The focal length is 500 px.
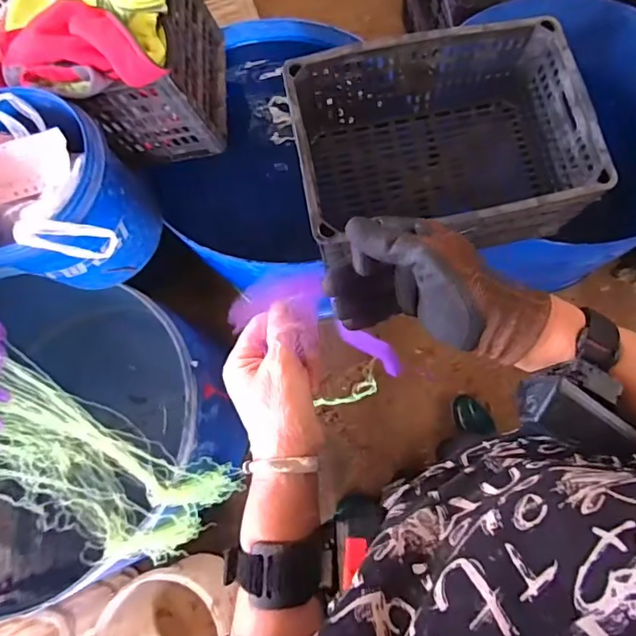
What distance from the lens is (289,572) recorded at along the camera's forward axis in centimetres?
32.8

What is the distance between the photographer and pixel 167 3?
73.2cm

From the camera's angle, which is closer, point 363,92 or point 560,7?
point 363,92

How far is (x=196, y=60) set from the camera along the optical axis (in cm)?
86.1

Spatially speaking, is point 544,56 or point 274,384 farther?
point 544,56

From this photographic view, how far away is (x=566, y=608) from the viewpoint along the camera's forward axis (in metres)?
0.196

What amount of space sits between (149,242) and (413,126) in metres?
0.529

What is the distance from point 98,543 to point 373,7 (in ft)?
5.900

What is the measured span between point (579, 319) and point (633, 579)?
166 mm

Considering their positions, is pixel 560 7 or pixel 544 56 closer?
pixel 544 56

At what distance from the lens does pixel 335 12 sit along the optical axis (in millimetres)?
1447

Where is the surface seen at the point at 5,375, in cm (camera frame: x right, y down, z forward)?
(-43.3, 7.1, 76.5)

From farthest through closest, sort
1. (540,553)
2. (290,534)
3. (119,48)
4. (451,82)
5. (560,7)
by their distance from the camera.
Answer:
(560,7)
(451,82)
(119,48)
(290,534)
(540,553)

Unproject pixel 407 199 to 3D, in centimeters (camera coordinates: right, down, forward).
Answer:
(16.4, -21.7, 85.6)

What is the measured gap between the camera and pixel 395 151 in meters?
0.864

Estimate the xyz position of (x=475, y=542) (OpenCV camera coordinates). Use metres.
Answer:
(0.073, 0.099, 0.235)

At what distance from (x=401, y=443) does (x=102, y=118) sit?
98.9 centimetres

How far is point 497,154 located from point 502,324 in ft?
2.278

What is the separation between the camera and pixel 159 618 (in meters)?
1.231

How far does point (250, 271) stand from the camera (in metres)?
0.955

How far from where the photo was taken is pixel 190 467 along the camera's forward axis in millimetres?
893

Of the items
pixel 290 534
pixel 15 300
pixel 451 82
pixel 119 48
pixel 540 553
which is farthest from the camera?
pixel 15 300

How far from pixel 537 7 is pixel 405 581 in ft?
3.707
